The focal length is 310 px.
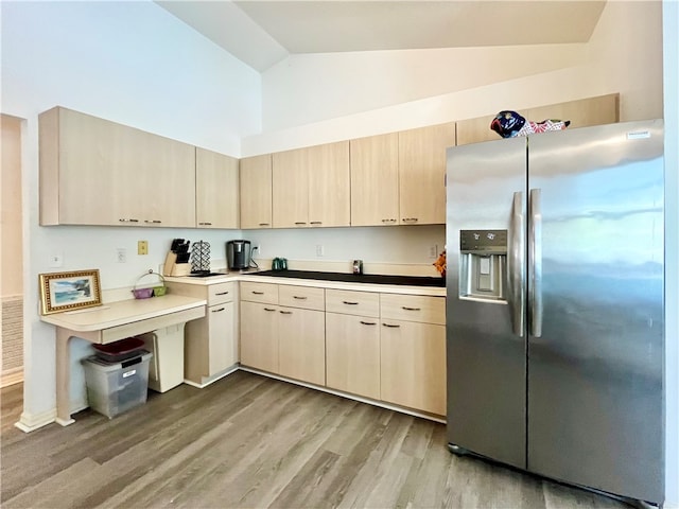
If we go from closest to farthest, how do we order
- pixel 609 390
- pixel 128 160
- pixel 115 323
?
pixel 609 390 < pixel 115 323 < pixel 128 160

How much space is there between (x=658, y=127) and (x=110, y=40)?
357 cm

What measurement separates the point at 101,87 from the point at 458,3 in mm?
2733

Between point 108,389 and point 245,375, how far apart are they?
1.05 meters

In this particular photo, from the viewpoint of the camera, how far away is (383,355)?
7.52 feet

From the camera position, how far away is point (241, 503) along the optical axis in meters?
1.50

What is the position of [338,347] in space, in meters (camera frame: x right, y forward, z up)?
(0.00, 2.47, -0.74)

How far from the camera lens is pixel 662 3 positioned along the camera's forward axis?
1403 millimetres

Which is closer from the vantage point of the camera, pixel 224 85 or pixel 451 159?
pixel 451 159

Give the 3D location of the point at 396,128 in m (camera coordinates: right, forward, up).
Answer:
(0.49, 2.69, 1.09)

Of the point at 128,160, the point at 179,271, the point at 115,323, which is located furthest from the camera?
the point at 179,271

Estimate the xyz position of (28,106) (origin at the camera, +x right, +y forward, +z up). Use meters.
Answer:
(-2.06, 2.05, 0.98)

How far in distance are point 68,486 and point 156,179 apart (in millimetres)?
2063

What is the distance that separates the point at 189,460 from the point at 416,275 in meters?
2.12

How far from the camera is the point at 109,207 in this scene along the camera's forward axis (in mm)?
2266

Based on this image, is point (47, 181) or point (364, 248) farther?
point (364, 248)

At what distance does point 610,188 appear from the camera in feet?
4.61

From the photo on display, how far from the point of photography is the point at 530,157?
1.56m

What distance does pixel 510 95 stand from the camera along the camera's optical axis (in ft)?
7.45

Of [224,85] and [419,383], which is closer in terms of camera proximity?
[419,383]

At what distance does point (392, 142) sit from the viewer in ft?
8.43

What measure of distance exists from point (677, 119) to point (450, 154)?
96cm

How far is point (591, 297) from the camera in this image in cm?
145
